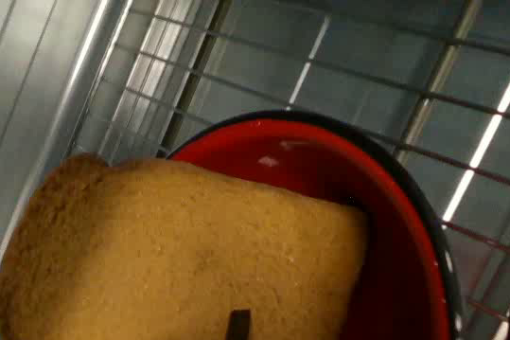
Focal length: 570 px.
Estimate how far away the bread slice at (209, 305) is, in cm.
22.2
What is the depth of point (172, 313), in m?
0.22
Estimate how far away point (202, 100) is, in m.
0.36
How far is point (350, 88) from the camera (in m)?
0.30
